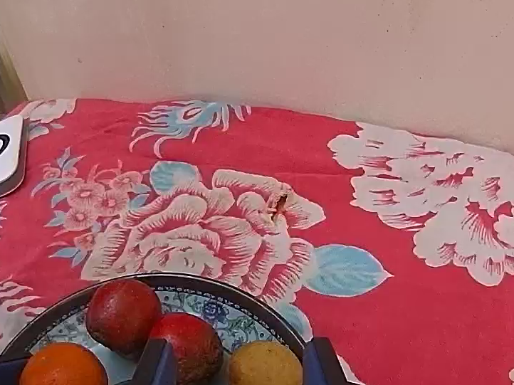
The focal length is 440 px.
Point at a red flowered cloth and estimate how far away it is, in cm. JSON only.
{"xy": [511, 300], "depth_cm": 17.6}
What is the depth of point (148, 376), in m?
0.100
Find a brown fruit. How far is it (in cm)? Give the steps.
Position in the image: (124, 310)
Endpoints: (104, 345), (140, 281)
Size in the image = sqrt((140 - 104)^2 + (345 - 281)^2) = 73 px
True size: about 2.9 cm
Depth = focal length * true size / size in the image = 440 * 2.9 / 73 = 17.5 cm
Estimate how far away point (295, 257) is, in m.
0.209
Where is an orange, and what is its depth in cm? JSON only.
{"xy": [64, 377], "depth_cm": 13.8}
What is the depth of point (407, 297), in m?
0.186
